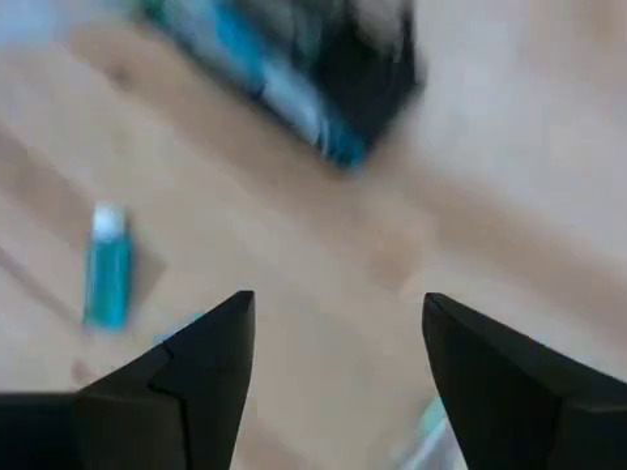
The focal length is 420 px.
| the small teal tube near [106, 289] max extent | 4 in |
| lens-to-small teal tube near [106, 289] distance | 12 in |
